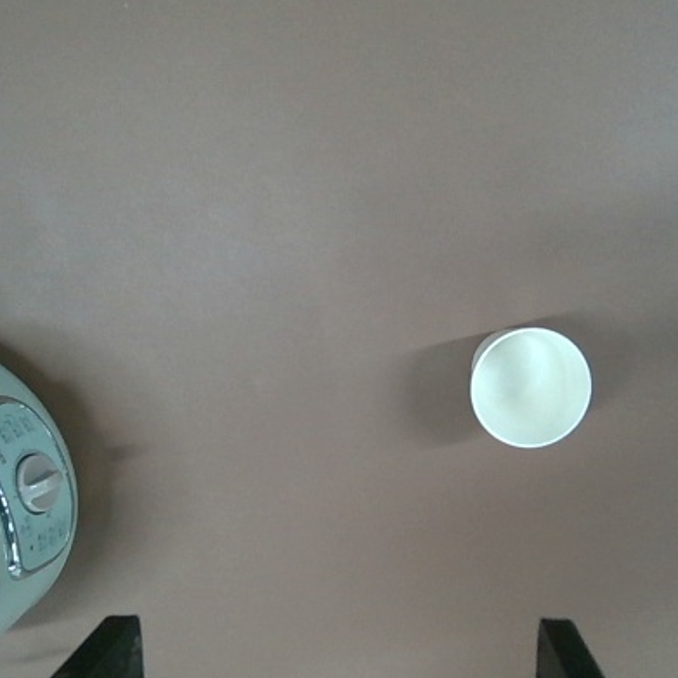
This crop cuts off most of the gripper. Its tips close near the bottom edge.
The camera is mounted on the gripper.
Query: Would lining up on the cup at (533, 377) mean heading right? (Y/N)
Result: Y
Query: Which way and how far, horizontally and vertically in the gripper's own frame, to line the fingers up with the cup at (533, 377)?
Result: You'd move 122 millimetres right and 50 millimetres up.
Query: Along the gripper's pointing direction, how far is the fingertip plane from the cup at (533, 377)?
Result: Still 342 millimetres.
